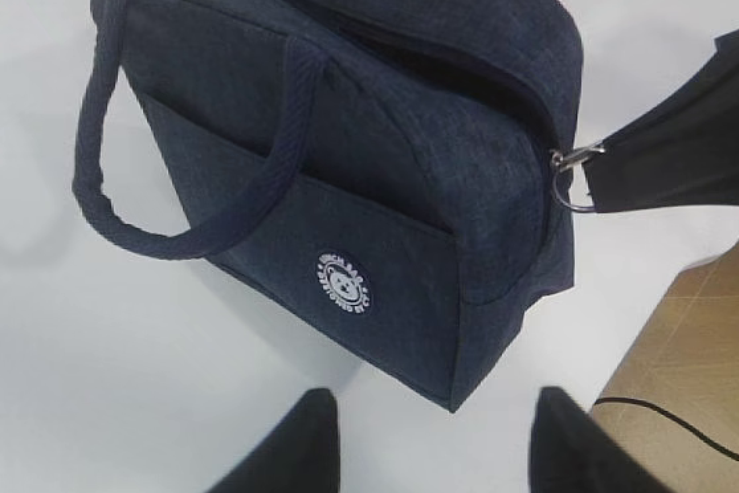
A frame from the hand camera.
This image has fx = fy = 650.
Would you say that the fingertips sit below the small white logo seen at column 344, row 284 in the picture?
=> Yes
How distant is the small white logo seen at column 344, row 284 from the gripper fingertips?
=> Around 17.1 cm
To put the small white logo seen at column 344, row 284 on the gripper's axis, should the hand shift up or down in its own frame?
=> Down
